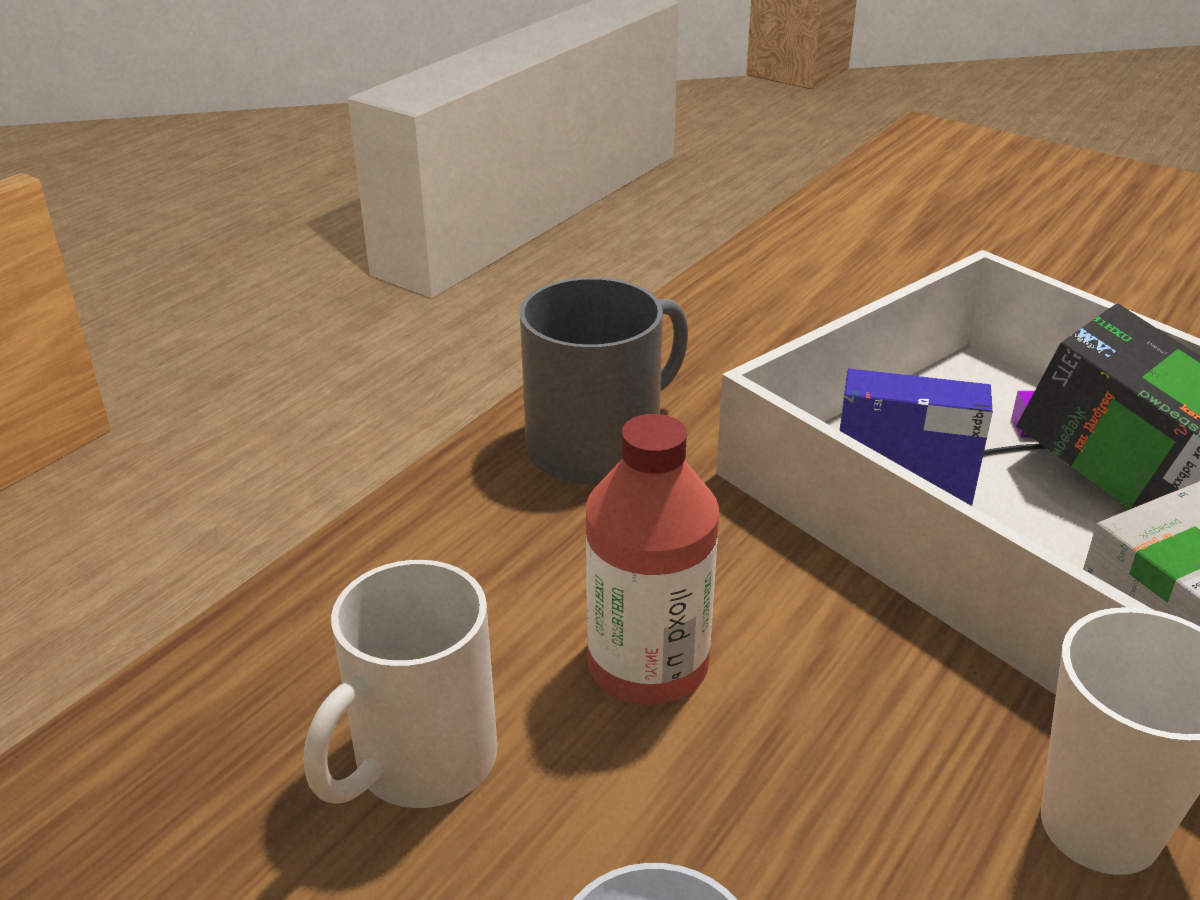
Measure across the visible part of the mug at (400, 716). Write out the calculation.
Physical size: about 11.3 cm
Edge pixels: (400, 561), (400, 805)
Apparent size = 805 - 561 = 244 px
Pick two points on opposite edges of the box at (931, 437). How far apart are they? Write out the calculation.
Physical size: about 8.3 cm
Edge pixels: (840, 426), (985, 445)
Apparent size = sqrt((985 - 840)^2 + (445 - 426)^2) = 146 px
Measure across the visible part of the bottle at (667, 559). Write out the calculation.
Physical size: about 6.2 cm
Edge pixels: (586, 559), (715, 559)
Apparent size = 715 - 586 = 129 px
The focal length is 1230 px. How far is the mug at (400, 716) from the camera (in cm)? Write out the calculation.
Distance from the camera = focal length * physical size / apparent size = 1230 * 11.3 / 244 = 57.0 cm
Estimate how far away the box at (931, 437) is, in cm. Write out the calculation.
Distance from the camera = focal length * physical size / apparent size = 1230 * 8.3 / 146 = 69.9 cm
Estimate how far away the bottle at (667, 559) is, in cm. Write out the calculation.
Distance from the camera = focal length * physical size / apparent size = 1230 * 6.2 / 129 = 59.1 cm
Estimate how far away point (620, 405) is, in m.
0.748
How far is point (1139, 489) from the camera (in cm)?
72.6
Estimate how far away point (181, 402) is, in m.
2.120
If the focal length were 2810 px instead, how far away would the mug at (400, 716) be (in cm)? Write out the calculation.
Distance from the camera = focal length * physical size / apparent size = 2810 * 11.3 / 244 = 130.1 cm
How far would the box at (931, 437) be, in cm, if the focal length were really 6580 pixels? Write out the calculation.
Distance from the camera = focal length * physical size / apparent size = 6580 * 8.3 / 146 = 374.1 cm
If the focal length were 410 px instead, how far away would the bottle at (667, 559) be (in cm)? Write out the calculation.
Distance from the camera = focal length * physical size / apparent size = 410 * 6.2 / 129 = 19.7 cm
